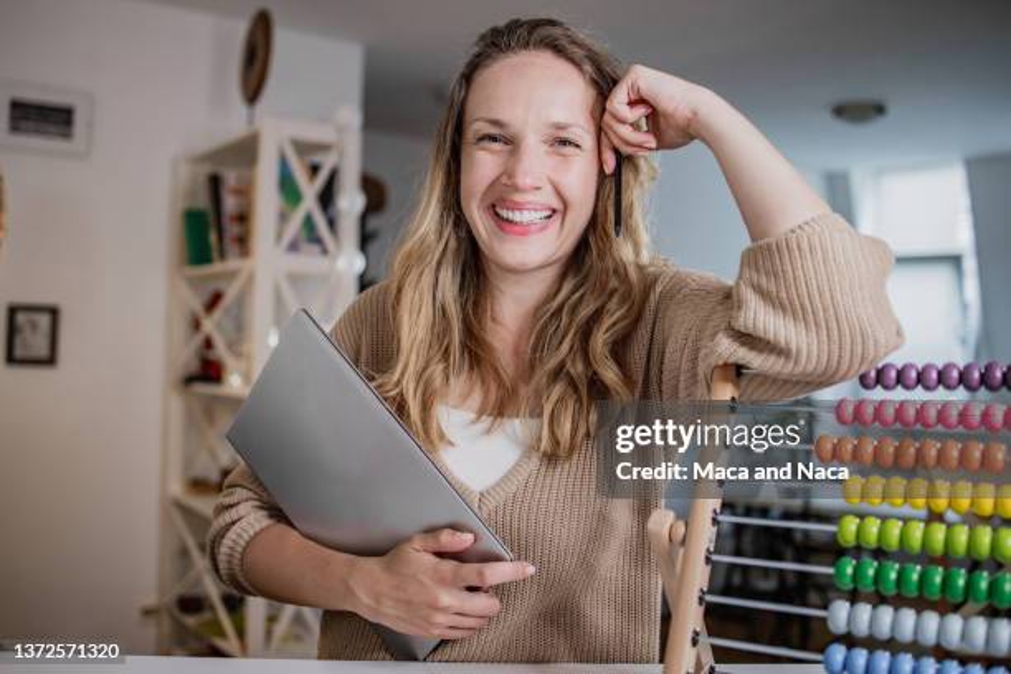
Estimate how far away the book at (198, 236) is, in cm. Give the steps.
Endpoints: (196, 207), (199, 265)
Real size ≈ 22.4 cm
Size in the image = √((199 − 196)² + (265 − 207)²) = 58 px
Focal length ≈ 910 px
Distance from the camera = focal length × real size / size in the image = 910 × 22.4 / 58 = 351.4 cm
